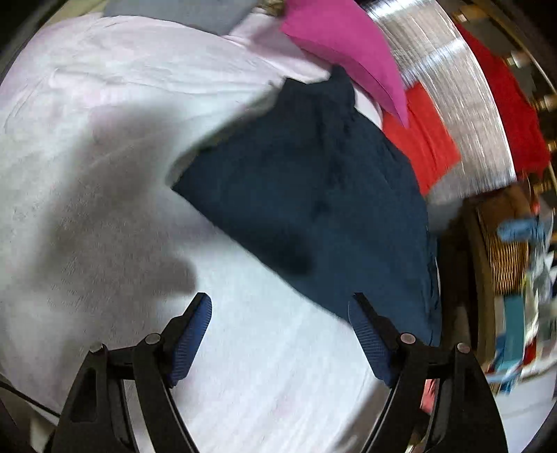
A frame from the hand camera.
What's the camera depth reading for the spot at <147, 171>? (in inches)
approximately 5 inches
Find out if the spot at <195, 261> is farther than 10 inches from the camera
no
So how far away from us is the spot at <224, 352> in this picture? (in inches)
approximately 5 inches
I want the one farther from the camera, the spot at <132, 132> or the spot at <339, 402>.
the spot at <339, 402>
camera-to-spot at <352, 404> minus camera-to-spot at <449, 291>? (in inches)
approximately -25 inches
